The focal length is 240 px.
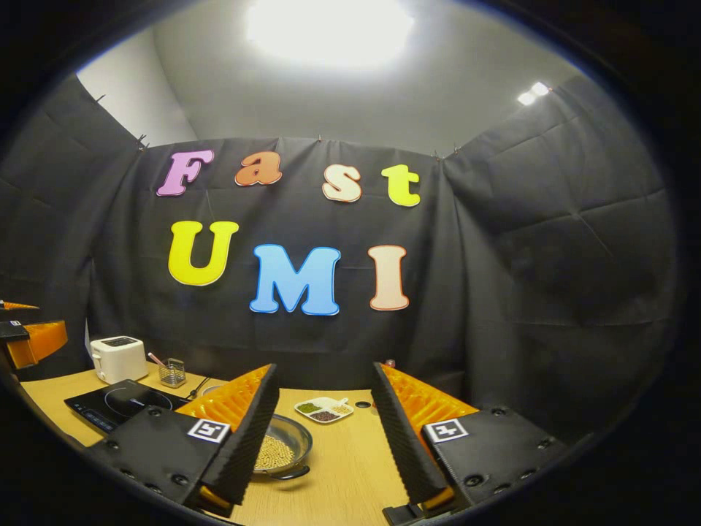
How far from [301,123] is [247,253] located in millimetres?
1780

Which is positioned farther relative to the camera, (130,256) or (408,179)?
(408,179)

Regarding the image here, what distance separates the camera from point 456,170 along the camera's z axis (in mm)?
1058

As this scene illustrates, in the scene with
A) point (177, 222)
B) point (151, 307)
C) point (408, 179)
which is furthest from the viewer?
point (408, 179)

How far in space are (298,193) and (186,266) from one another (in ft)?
2.066

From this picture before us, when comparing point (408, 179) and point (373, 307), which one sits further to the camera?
point (408, 179)

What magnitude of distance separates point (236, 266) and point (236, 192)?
1.355 feet

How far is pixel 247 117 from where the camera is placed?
5.624 ft

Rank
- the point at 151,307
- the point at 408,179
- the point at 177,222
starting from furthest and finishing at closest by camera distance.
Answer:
1. the point at 408,179
2. the point at 177,222
3. the point at 151,307

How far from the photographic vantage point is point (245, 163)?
1.020m

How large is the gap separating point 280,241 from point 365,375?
2.398ft

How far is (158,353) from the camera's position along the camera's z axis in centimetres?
69.5

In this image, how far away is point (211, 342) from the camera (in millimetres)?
782

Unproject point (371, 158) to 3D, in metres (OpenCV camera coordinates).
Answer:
(0.128, -0.660, 1.182)

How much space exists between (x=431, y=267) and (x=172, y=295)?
114.6cm

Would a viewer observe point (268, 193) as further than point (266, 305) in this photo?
Yes

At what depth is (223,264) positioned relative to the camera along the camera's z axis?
2.838 ft

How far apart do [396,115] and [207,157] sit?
162.0 cm

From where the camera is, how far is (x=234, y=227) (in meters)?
0.916

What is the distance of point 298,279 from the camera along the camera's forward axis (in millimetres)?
914

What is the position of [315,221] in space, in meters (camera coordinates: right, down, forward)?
(-0.152, -0.206, 1.000)

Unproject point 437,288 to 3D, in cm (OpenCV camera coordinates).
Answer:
(38.1, 12.1, 96.3)

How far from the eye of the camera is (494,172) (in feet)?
2.500
